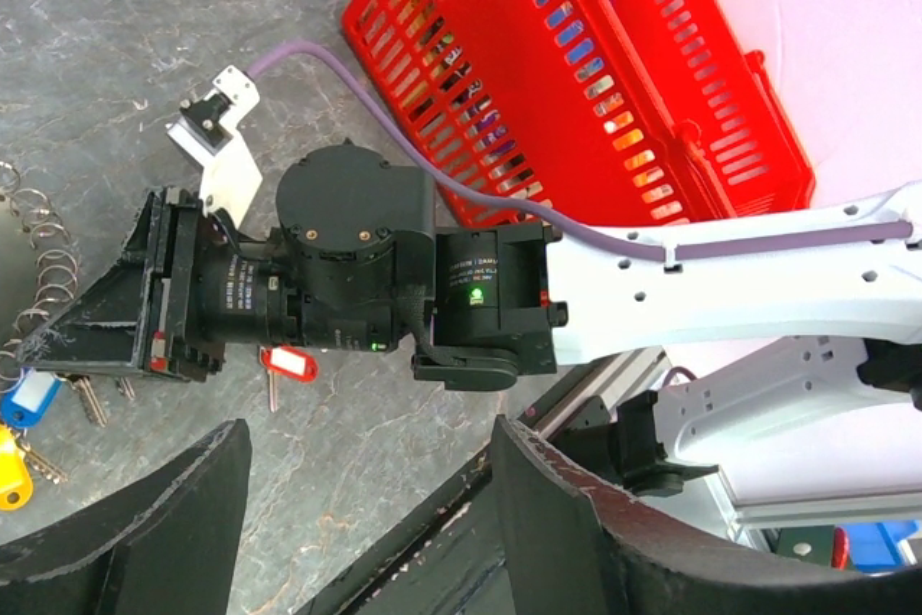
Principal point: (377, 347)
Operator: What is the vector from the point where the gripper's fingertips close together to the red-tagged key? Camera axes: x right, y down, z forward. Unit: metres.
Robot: [-0.056, -0.003, 0.327]
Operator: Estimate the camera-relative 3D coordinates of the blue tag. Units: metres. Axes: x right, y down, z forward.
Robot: [-0.196, 0.031, 0.344]
